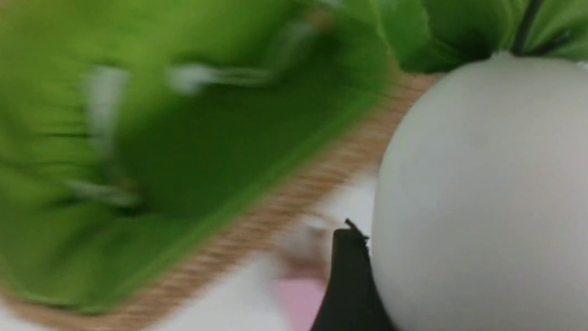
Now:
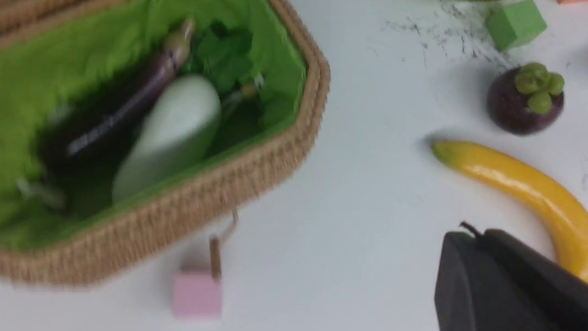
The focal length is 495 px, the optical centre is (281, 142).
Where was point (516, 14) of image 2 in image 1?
out of view
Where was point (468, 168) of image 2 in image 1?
out of view
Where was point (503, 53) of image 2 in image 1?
out of view
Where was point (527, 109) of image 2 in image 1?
out of view
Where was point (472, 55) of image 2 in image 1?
out of view
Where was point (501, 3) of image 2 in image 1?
out of view
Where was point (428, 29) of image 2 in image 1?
out of view
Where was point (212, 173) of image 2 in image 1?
[286, 182]
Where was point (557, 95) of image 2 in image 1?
out of view
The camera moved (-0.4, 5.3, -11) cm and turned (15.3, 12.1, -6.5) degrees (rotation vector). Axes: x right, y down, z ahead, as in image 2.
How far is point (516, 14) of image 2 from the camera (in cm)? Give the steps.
Match in image 1: out of view, so can't triangulate
Depth ≈ 47.7 cm
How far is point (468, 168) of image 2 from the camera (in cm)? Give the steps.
Match in image 1: out of view, so can't triangulate
Depth ≈ 43.6 cm
